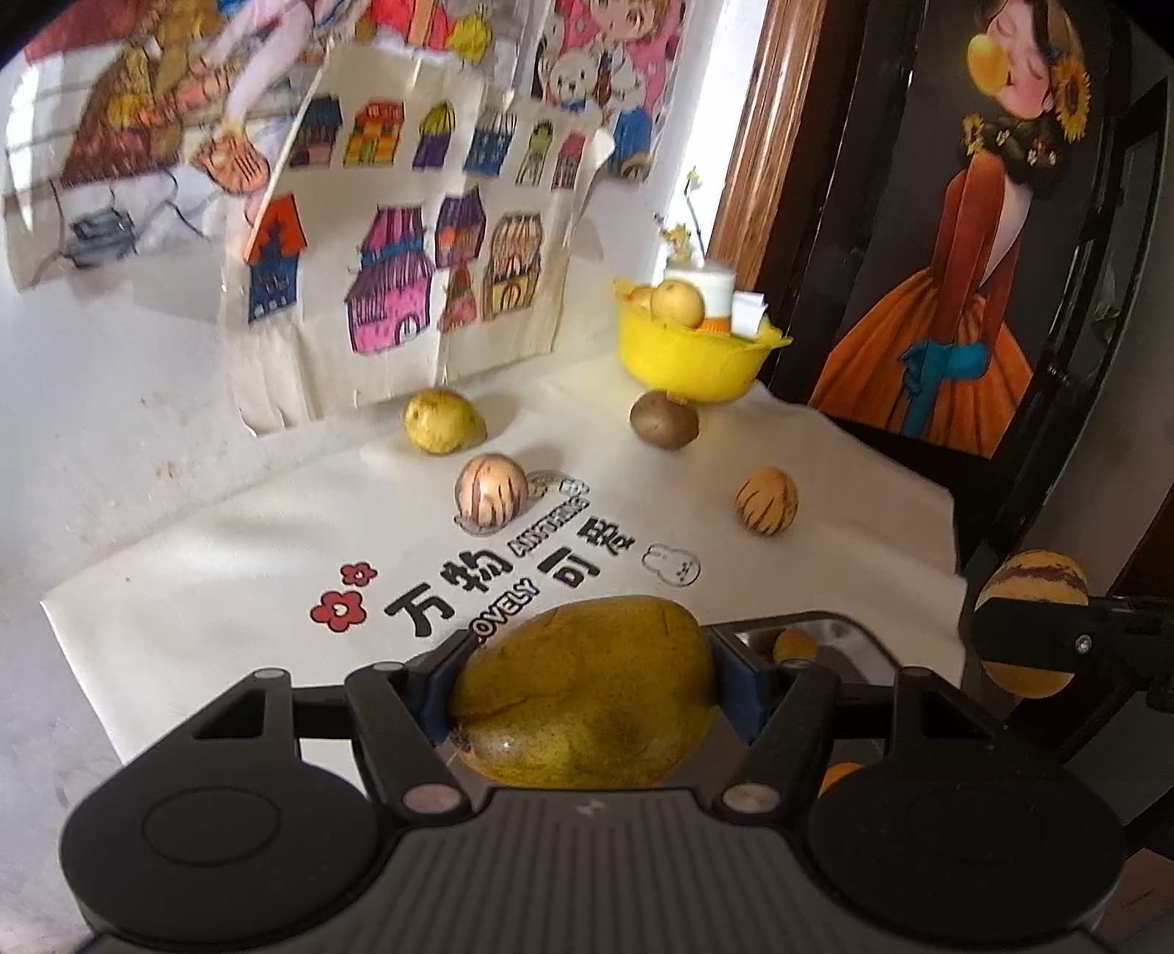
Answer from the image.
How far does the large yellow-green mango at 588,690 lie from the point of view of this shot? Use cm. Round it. 11 centimeters.
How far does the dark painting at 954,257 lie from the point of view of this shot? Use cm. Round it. 78 centimeters.
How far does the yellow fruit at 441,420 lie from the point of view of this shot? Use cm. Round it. 39 centimeters.
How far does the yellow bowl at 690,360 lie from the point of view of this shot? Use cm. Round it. 55 centimeters.
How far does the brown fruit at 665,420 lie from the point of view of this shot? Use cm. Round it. 49 centimeters.
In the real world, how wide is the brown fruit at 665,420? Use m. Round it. 0.07 meters.
